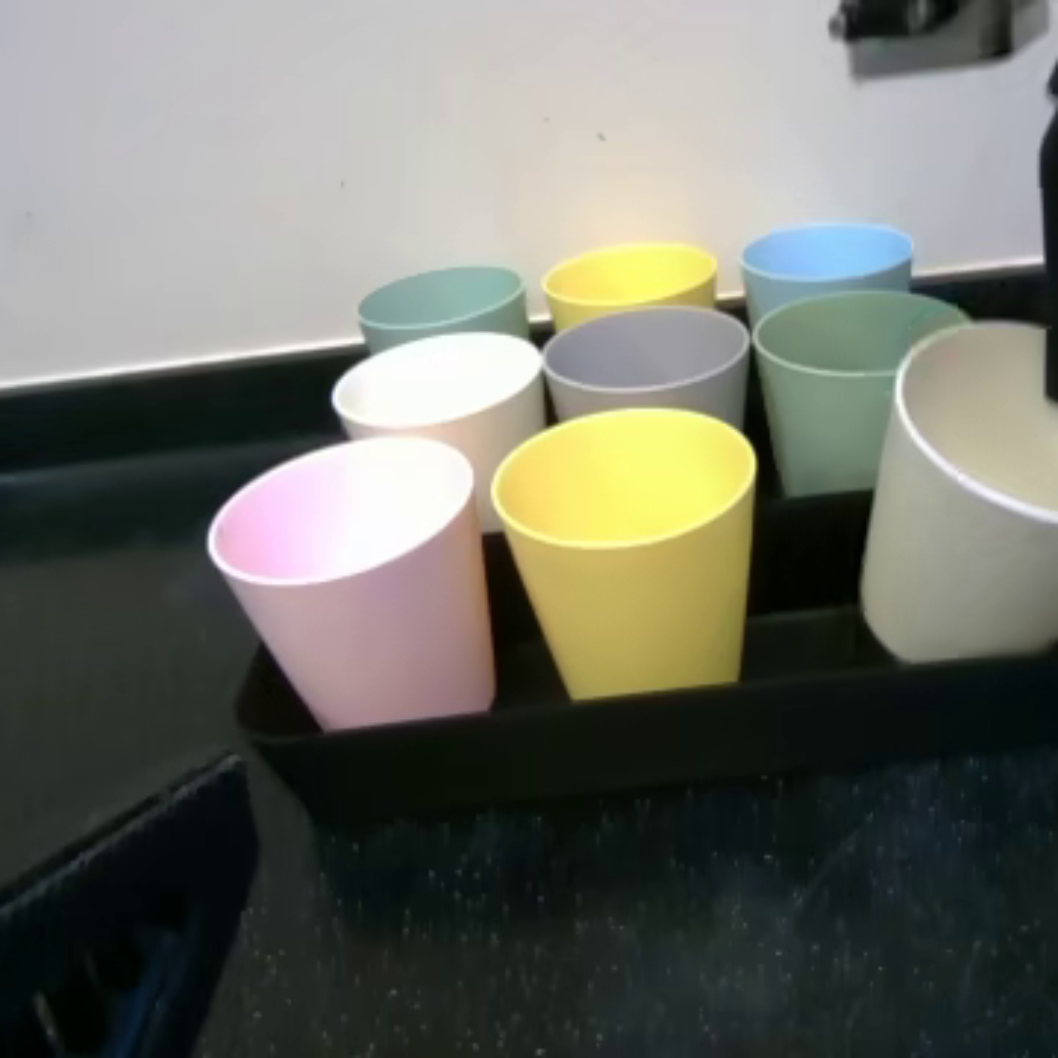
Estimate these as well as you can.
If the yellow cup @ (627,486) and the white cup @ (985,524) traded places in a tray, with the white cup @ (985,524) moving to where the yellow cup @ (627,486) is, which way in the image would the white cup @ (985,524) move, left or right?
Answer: left
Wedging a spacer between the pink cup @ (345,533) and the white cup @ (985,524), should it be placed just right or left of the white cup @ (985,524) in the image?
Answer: left
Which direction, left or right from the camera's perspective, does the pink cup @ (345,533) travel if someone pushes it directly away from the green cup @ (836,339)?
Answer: left
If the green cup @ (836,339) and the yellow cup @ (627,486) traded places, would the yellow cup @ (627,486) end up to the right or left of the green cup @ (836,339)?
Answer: right
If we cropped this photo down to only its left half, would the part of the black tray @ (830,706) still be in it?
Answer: no
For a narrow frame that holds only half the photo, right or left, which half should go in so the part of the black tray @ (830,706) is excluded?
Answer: left
